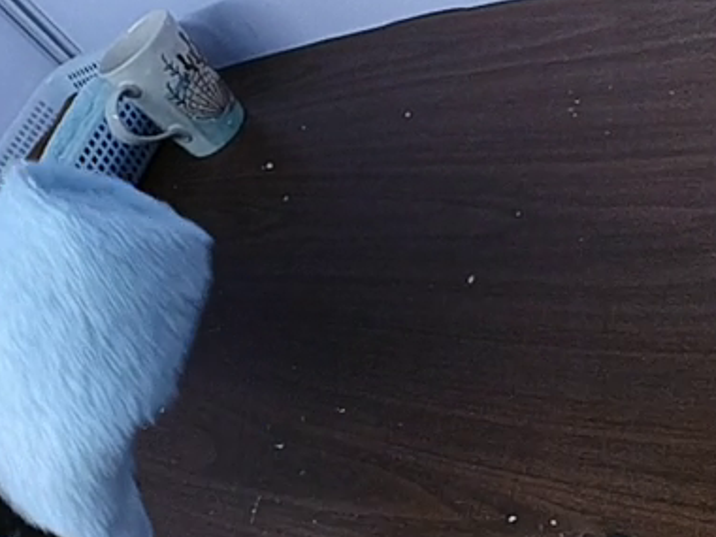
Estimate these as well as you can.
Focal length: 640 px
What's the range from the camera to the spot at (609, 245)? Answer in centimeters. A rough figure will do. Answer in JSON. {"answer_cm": 36}
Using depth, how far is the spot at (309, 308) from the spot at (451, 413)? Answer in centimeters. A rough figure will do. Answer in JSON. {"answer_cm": 14}
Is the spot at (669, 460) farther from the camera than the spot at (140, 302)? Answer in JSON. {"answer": true}
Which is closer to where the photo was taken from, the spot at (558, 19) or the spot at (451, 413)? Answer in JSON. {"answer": "spot at (451, 413)"}
